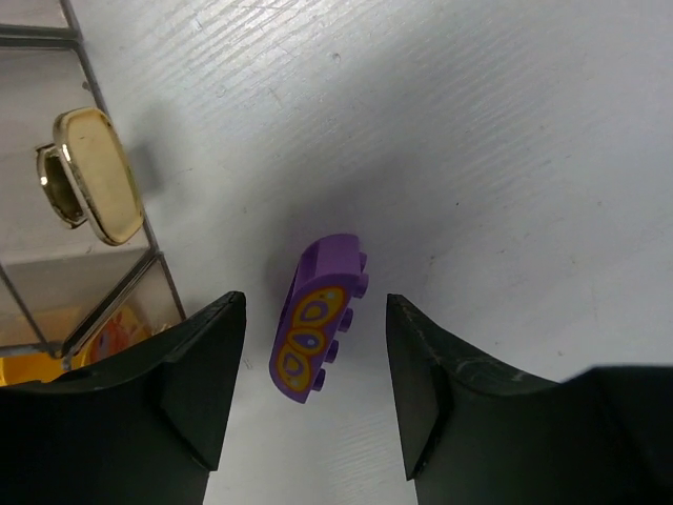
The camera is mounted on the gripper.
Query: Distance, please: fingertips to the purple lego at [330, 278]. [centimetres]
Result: 1.7 cm
